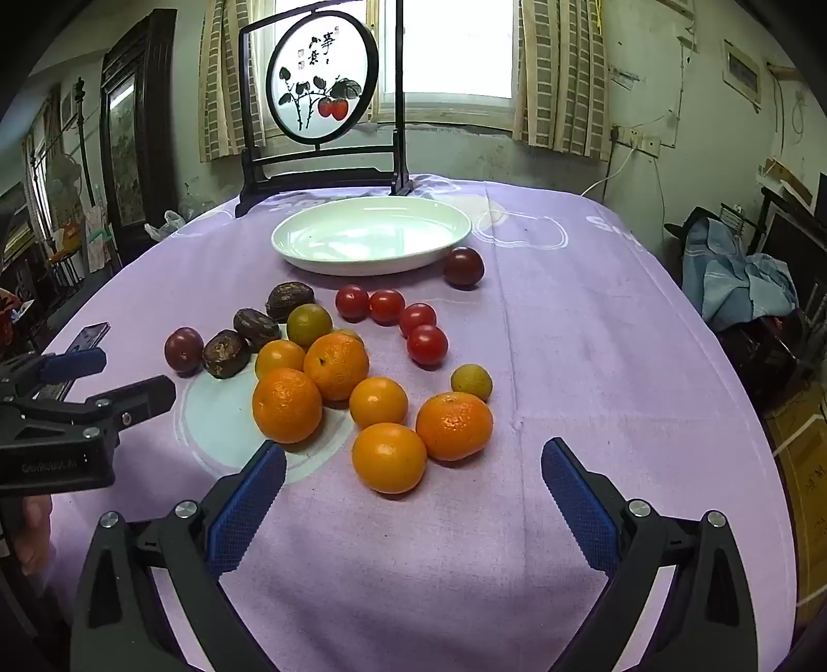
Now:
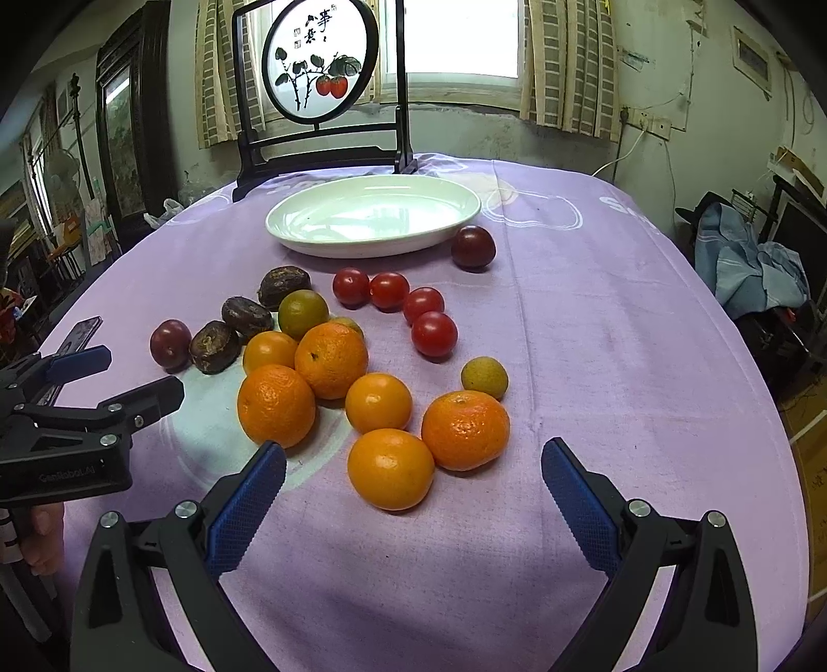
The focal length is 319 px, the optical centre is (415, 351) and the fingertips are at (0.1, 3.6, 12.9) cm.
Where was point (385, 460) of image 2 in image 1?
[386, 447]
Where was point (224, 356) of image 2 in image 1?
[236, 362]
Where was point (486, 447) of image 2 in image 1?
[471, 438]
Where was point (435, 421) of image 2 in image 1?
[428, 417]
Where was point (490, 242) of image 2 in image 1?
[480, 262]
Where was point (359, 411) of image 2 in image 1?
[362, 409]
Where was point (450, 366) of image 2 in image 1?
[442, 373]
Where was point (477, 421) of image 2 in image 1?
[464, 416]
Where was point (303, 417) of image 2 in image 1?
[312, 415]
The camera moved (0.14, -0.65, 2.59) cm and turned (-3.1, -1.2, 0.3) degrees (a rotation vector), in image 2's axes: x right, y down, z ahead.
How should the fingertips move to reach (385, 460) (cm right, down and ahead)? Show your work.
Match in image 1: (386, 447)
Lens distortion: small
With the camera's turn undone = (386, 447) rotated by (3.1, 1.2, -0.3) degrees = (394, 428)
Shift in y = 428 - 460 = -32 px
Pixels from centre = 428 - 351 = 77 px
Depth = (focal length * move down - pixels from centre * move ahead) / shift = (319 * (-0.65) - 77 * 2.59) / (-32) = (-207.35 - 199.43) / (-32) = -406.78 / (-32) = 12.7 cm
Right of the camera: about -1.2 cm
Down from the camera: about 4.5 cm
From the fingertips = (right, down, depth) - fingertips = (-1.2, 4.5, 12.7) - (0.1, 3.6, 12.9) = (-1.3, 0.9, -0.2) cm
Would the fingertips close on that exact spot? yes
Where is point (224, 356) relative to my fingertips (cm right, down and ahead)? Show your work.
Match in image 1: (236, 362)
Lens distortion: too large to triangulate
Estimated depth: about 20.3 cm
Right of the camera: about -13.9 cm
Down from the camera: about 0.4 cm
From the fingertips = (right, down, depth) - fingertips = (-13.9, 0.4, 20.3) - (0.1, 3.6, 12.9) = (-14.0, -3.2, 7.4) cm
Would the fingertips close on that exact spot? no
